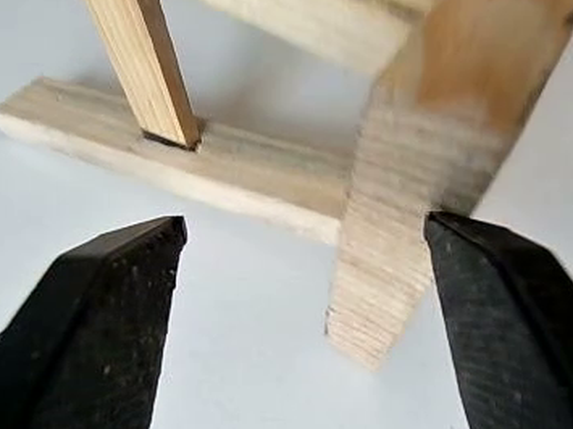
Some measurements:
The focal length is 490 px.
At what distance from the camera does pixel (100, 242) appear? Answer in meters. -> ~0.082 meters
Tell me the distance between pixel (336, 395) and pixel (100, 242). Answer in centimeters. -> ~12.0 centimeters
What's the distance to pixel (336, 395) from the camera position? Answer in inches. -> ~6.9 inches
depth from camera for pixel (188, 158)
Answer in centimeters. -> ~22.1 centimeters
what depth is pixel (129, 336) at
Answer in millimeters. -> ~76 millimeters
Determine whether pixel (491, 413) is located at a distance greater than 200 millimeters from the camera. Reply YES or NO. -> NO
